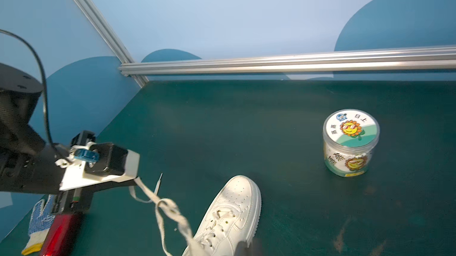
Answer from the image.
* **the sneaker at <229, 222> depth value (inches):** 12.3
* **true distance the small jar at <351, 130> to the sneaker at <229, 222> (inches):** 9.5
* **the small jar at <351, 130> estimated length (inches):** 4.4
